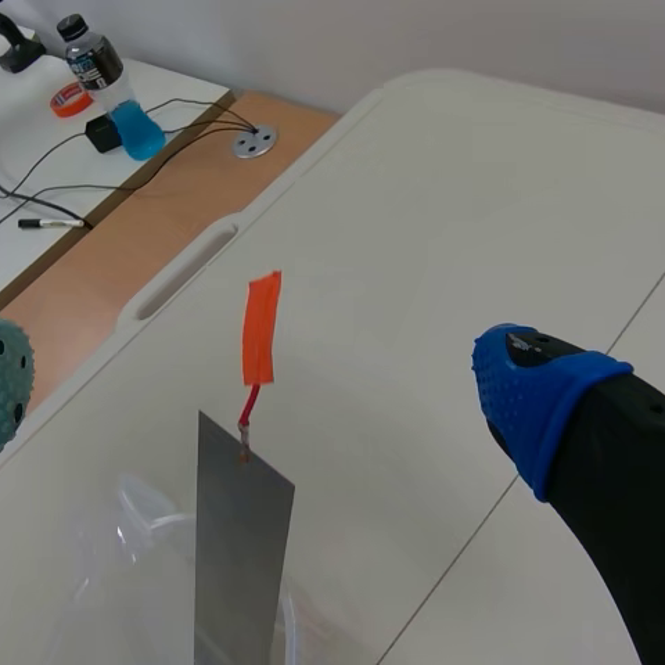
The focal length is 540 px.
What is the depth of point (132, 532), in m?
0.306
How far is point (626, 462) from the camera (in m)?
0.078
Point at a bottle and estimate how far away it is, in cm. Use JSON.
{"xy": [93, 58], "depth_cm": 77.0}
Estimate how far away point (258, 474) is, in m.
0.165
